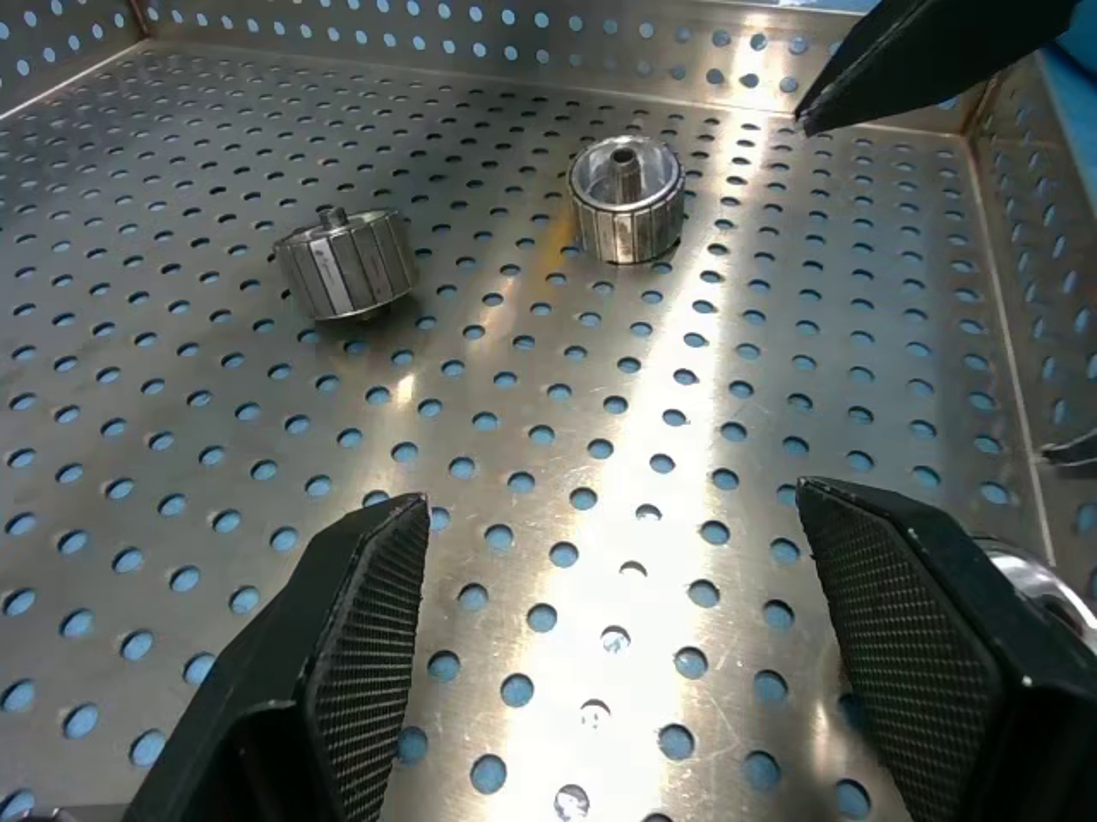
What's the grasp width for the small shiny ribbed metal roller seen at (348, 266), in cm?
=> I'd put it at 3.5cm.
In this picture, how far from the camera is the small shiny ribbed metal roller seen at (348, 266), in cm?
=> 17.8cm or so.
